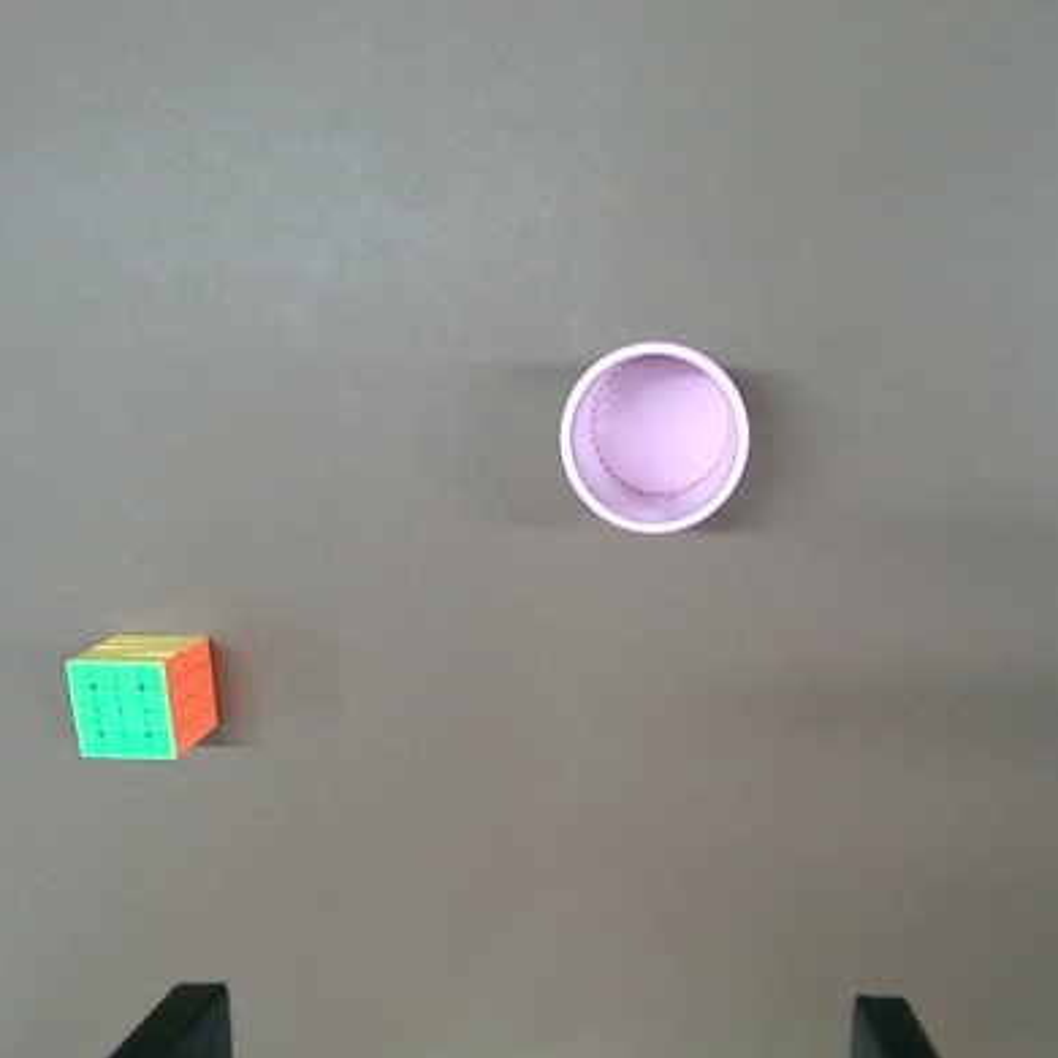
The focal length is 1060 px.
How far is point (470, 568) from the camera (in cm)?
62.5
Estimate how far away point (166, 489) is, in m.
0.624
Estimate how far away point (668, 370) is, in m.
0.578
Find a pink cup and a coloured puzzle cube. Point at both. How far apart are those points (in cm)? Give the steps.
Pink cup: pixel (657, 427), depth ≈ 58.8 cm
Coloured puzzle cube: pixel (145, 684), depth ≈ 59.7 cm
Gap in the image plane ≈ 32.5 cm
Depth gap = 59.7 − 58.8 = 0.9 cm
Distance = √(gap in the image plane² + depth gap²) = √(32.5² + 0.9²) = 32.5 cm
